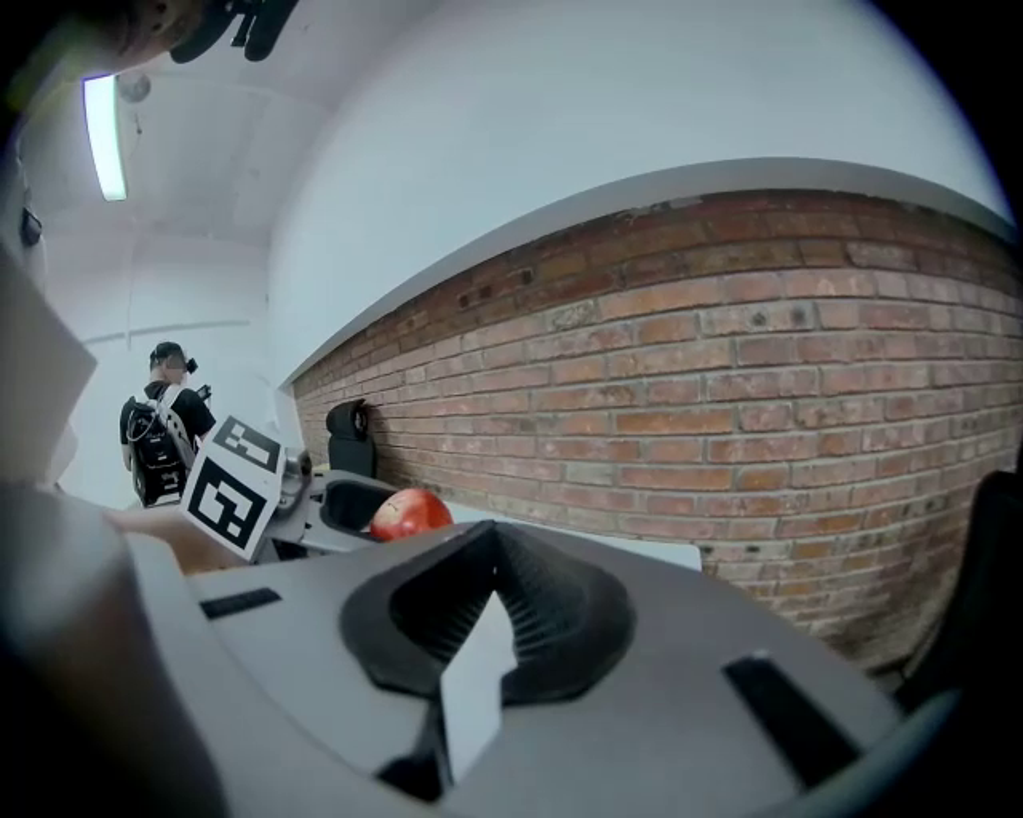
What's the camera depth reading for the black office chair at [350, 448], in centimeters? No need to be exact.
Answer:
86 centimeters
